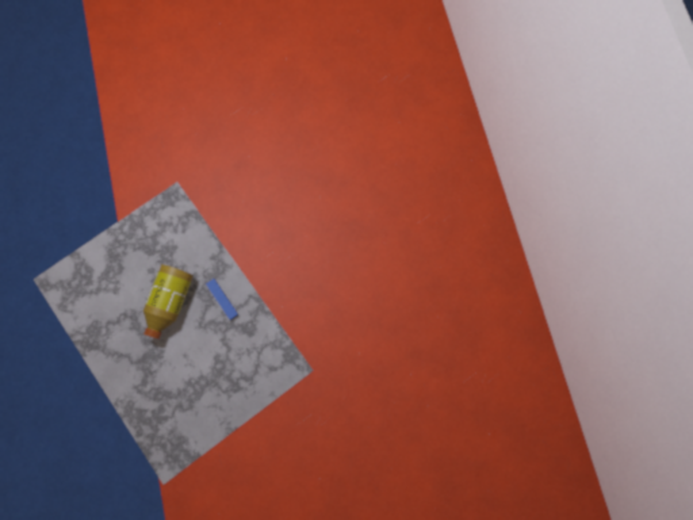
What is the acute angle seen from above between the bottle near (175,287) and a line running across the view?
Roughly 72°.

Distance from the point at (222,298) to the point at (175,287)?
Roughly 3.6 in.

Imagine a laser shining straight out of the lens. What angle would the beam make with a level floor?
Roughly 78°.

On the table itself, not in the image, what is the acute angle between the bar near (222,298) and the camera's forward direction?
Roughly 35°.

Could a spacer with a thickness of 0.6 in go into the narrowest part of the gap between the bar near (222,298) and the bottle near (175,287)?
Yes.

